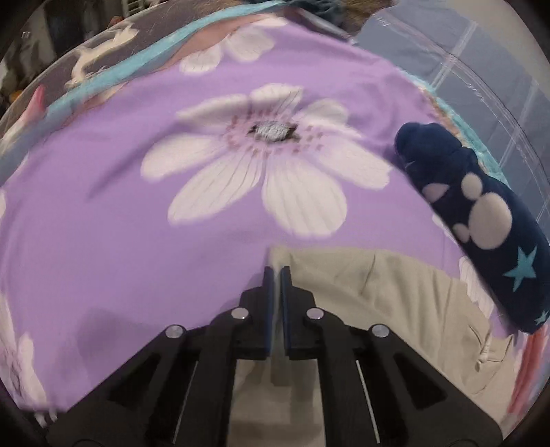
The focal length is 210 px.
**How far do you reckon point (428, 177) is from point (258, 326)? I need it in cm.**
The distance is about 24.0 cm.

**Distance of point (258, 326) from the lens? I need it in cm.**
I'd estimate 7.6 cm.

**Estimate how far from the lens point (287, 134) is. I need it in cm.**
It's roughly 20.5 cm from the lens.

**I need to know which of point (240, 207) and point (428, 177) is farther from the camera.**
Point (428, 177) is the farther one.

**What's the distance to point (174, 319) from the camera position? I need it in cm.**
Point (174, 319) sits about 10.9 cm away.

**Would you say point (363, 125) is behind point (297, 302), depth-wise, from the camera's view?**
Yes

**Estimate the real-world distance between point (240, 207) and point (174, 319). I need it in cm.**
9.0 cm

